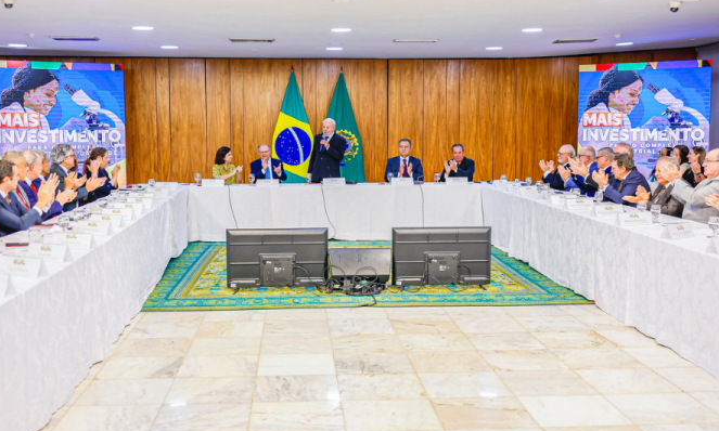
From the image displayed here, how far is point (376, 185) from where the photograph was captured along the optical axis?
26.3 feet

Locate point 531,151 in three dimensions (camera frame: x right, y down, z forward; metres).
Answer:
(2.95, -1.11, 10.72)

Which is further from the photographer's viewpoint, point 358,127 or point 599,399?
point 358,127

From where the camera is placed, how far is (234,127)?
10410 mm

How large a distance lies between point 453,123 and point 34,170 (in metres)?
7.05

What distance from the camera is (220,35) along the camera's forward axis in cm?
784

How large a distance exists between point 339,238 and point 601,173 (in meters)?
3.24

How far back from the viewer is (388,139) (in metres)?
10.7

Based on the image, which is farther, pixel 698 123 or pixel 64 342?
pixel 698 123

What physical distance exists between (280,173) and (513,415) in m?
6.08

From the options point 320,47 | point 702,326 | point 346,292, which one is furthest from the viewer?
point 320,47

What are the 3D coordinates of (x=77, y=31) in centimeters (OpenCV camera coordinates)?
(-348, -227, 757)

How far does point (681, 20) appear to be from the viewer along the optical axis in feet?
23.4

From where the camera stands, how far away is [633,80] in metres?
9.31

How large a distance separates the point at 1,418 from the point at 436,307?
335cm

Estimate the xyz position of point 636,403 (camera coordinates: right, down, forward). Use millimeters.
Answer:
(1418, 965, 3227)

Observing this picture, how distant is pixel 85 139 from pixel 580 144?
25.2 feet

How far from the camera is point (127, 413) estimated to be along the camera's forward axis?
10.1 feet

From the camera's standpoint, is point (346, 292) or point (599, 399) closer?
point (599, 399)

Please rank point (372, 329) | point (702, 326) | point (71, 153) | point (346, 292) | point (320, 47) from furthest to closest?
point (320, 47) → point (71, 153) → point (346, 292) → point (372, 329) → point (702, 326)

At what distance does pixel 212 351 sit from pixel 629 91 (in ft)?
25.6

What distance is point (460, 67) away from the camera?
10.6 metres

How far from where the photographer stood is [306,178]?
1042cm
